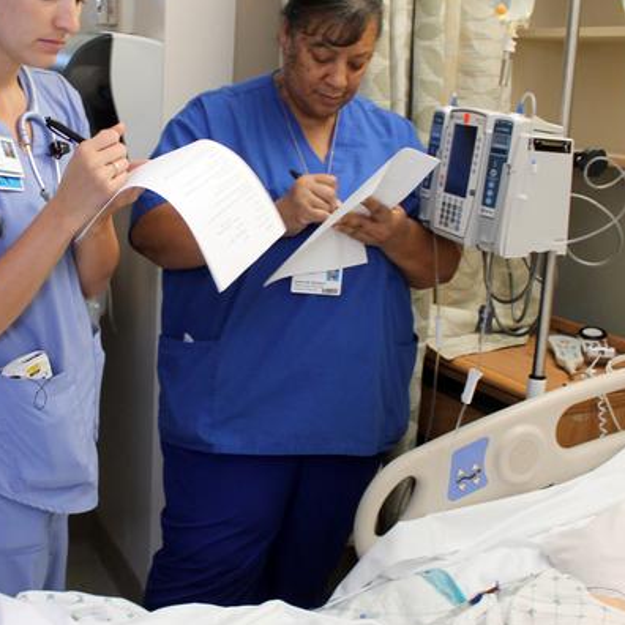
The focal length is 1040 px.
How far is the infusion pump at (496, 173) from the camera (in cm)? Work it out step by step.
Opposite edges: (420, 189), (571, 188)
Physical span ≈ 25.1 cm
Span in the image = √((571 − 420)² + (189 − 188)²) = 151 px
Depth = focal length × physical span / span in the image = 1040 × 25.1 / 151 = 172.9 cm
